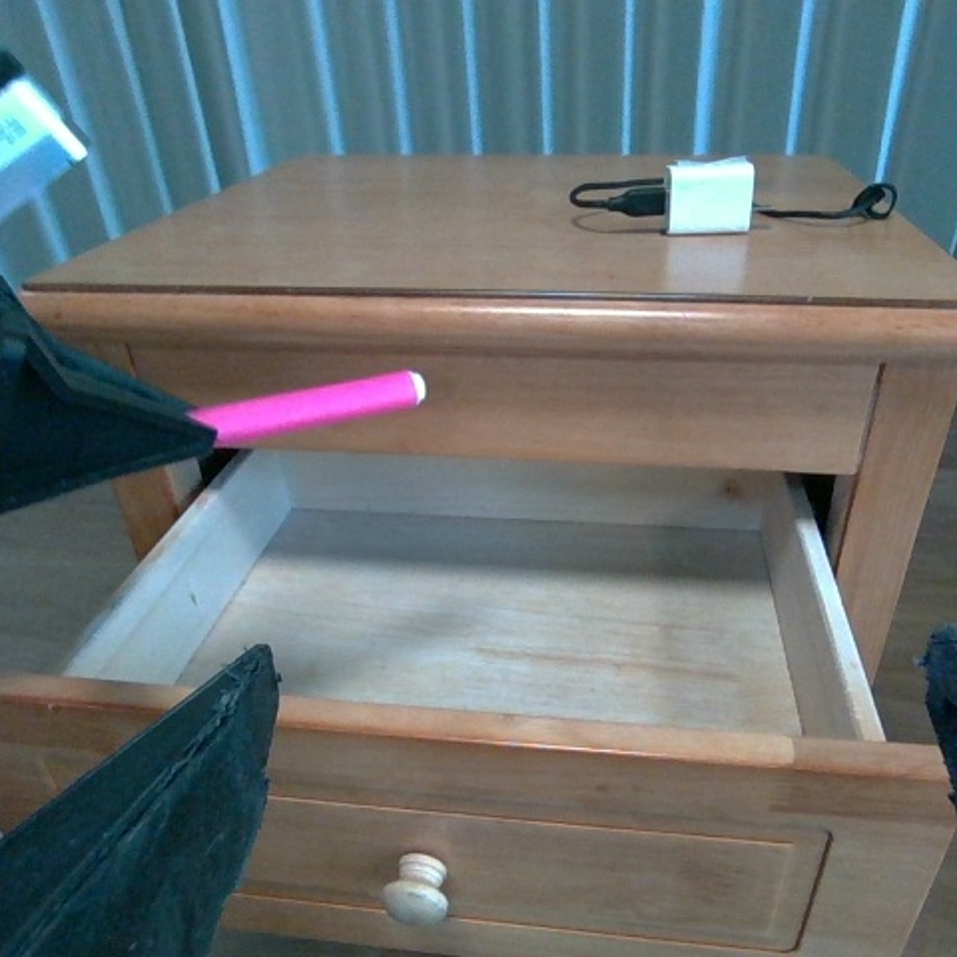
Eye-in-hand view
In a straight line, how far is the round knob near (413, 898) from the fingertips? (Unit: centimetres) It's 23.7 centimetres.
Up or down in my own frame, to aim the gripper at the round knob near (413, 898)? It's down in the gripper's frame.
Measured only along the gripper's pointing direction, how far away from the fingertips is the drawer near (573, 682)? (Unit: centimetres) It's 24.5 centimetres.
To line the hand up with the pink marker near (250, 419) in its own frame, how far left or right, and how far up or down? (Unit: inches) It's 4.1 inches left and 1.9 inches down.
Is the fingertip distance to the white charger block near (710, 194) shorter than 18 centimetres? No
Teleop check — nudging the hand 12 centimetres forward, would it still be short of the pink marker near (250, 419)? Yes
